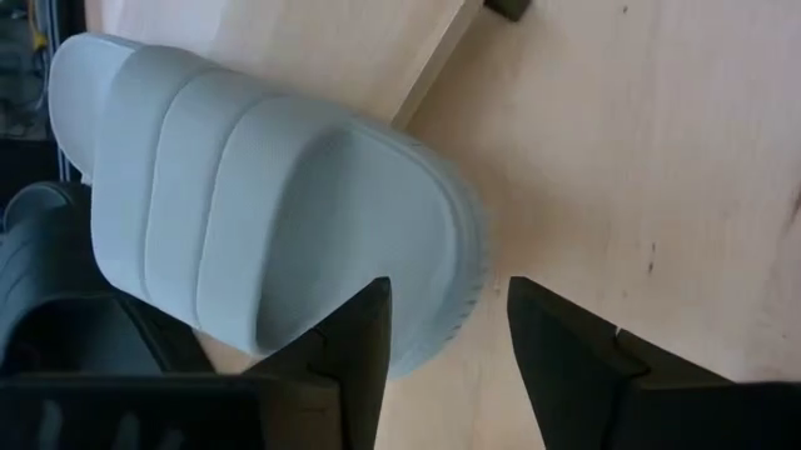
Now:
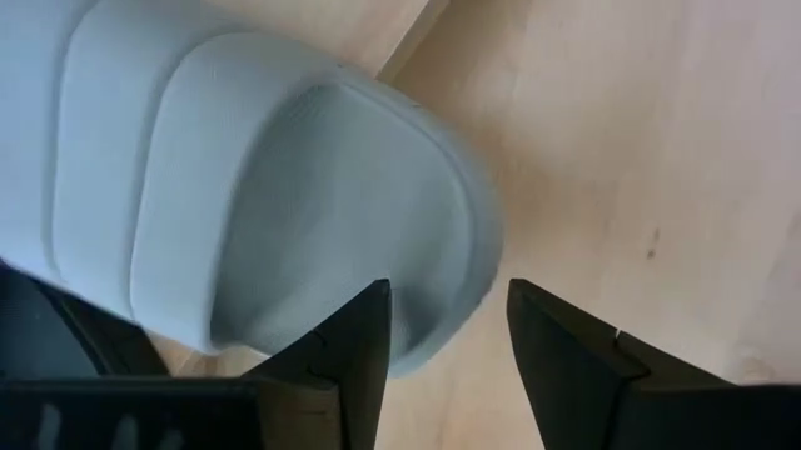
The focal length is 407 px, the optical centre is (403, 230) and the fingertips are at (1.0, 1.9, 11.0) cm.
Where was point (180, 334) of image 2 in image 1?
[233, 340]
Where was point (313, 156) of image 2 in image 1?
[332, 188]
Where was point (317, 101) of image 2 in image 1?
[335, 145]
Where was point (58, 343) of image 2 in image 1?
[129, 346]
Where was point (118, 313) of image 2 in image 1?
[180, 323]
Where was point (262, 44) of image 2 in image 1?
[292, 105]
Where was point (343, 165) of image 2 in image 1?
[356, 193]
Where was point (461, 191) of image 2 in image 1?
[449, 207]
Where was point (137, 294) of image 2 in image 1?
[201, 306]
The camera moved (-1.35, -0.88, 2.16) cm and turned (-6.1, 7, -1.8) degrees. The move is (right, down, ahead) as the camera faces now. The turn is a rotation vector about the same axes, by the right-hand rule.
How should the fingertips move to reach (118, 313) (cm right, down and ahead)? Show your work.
Same point in image 1: (180, 323)
Lens distortion: small
With the camera's turn undone = (180, 323) rotated by (6.1, -7, 1.8) degrees = (113, 276)
Parallax in y = 276 − 313 = -37 px
Pixels from centre = 276 − 230 = 46 px
Depth = (focal length × move down − pixels from centre × move ahead) ÷ parallax = (407 × (-0.88) − 46 × 2.16) ÷ (-37) = (-358.16 − 99.36) ÷ (-37) = -457.52 ÷ (-37) = 12.4 cm
Right of the camera = (x − centre x) × depth ÷ focal length = (118 − 403) × 12.4 ÷ 407 = -8.7 cm
Down from the camera = (y − centre y) × depth ÷ focal length = (313 − 230) × 12.4 ÷ 407 = 2.5 cm
From the fingertips = (right, down, depth) − fingertips = (-8.7, 2.5, 12.4) − (1.0, 1.9, 11.0) = (-9.7, 0.6, 1.4) cm
Between the fingers? no
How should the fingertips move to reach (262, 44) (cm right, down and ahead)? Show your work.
Same point in image 1: (292, 105)
Lens distortion: small, but the parallax is too slight for a reliable depth
Depth ≈ 10.3 cm
Right of the camera = (x − centre x) × depth ÷ focal length = (262 − 403) × 10.3 ÷ 407 = -3.6 cm
Down from the camera = (y − centre y) × depth ÷ focal length = (44 − 230) × 10.3 ÷ 407 = -4.7 cm
From the fingertips = (right, down, depth) − fingertips = (-3.6, -4.7, 10.3) − (1.0, 1.9, 11.0) = (-4.6, -6.6, -0.7) cm
Between the fingers? no
